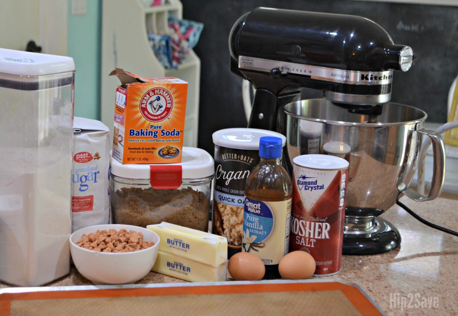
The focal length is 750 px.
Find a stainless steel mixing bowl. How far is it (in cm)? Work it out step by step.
Location: (366, 155)
Endpoints: (287, 104), (434, 197)
Span in pixels = sqrt((434 - 287)^2 + (197 - 104)^2) = 174 px
Physical span: about 24.7 cm
Depth = focal length * physical span / span in pixels = 750 * 24.7 / 174 = 106.5 cm
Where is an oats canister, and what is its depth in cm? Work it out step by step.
Location: (233, 179)
Endpoints: (228, 257), (242, 128)
Span in pixels = sqrt((242 - 228)^2 + (257 - 128)^2) = 130 px
Physical span: about 17.7 cm
Depth = focal length * physical span / span in pixels = 750 * 17.7 / 130 = 102.1 cm
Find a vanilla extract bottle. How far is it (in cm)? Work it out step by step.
Location: (268, 208)
Endpoints: (266, 278), (269, 136)
Span in pixels = sqrt((269 - 266)^2 + (278 - 136)^2) = 142 px
Physical span: about 18.2 cm
Depth = focal length * physical span / span in pixels = 750 * 18.2 / 142 = 96.1 cm
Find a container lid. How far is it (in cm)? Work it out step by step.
Location: (187, 164)
Endpoints: (110, 171), (213, 162)
Span in pixels = sqrt((213 - 110)^2 + (171 - 162)^2) = 103 px
Physical span: about 14.1 cm
Depth = focal length * physical span / span in pixels = 750 * 14.1 / 103 = 102.7 cm
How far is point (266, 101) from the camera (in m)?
1.18
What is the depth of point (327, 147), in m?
1.05
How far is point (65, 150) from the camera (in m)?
0.93
